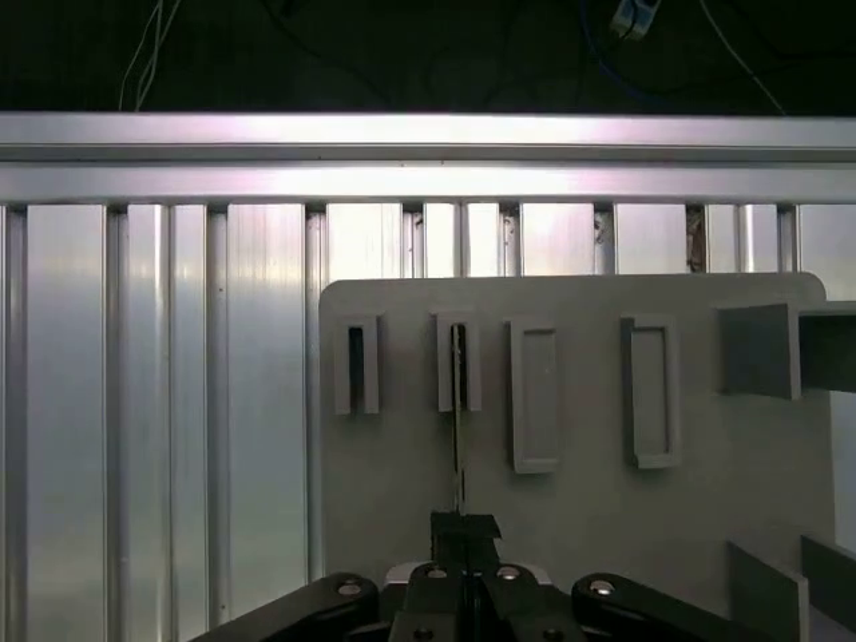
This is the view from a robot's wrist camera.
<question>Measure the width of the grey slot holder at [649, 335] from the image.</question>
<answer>0.8 inches</answer>
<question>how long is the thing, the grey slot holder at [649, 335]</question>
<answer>2.3 inches</answer>
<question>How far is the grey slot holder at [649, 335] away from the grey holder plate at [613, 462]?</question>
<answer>2.1 inches</answer>
